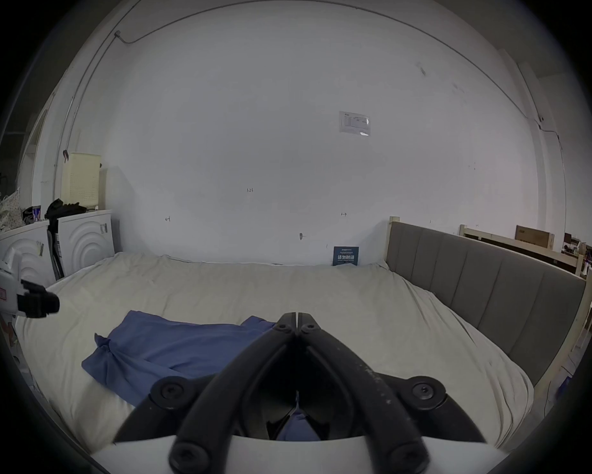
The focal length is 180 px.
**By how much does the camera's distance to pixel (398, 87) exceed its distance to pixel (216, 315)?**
17.0 inches.

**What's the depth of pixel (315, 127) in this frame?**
41.4 inches.

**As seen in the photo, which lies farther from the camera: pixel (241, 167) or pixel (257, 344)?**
Pixel (241, 167).

